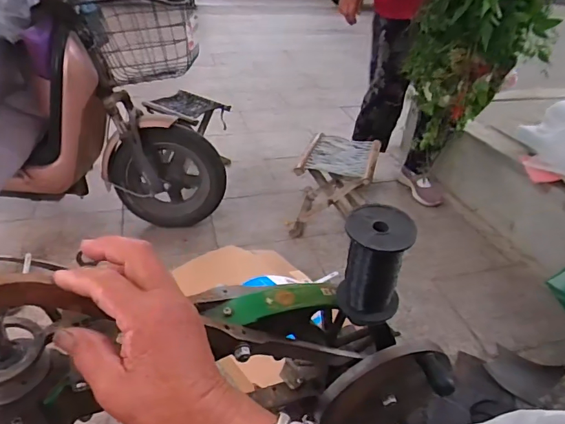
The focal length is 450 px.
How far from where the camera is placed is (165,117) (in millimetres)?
1251

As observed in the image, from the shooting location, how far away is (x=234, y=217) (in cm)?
144.4

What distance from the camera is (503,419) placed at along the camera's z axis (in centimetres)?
67.3

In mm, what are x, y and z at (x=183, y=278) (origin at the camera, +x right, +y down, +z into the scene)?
(-250, 169, 1137)

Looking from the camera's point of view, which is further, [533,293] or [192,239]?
[192,239]

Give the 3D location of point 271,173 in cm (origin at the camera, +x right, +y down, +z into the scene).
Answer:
(-4.2, -14.1, 165.6)

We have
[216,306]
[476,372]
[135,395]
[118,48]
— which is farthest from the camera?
[118,48]

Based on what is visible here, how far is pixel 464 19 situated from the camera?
1.096m

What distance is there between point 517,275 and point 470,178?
0.385 meters

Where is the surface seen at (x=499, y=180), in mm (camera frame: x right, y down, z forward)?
(579, -85, 1203)

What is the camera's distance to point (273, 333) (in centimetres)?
41.9

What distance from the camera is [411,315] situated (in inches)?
41.25

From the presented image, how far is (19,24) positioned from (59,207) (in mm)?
543

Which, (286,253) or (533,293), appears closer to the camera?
(533,293)

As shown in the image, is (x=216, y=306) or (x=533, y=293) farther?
(x=533, y=293)

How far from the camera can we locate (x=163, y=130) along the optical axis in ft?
4.171

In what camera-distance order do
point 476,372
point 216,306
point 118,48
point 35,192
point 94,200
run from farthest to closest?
point 94,200 → point 35,192 → point 118,48 → point 476,372 → point 216,306

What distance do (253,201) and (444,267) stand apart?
63.9 centimetres

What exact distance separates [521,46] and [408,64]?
27.7cm

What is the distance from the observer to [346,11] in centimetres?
125.9

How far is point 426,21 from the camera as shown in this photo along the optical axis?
1.167 metres

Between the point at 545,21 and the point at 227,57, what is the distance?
62.17 inches

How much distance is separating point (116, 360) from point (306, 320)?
8.77 inches
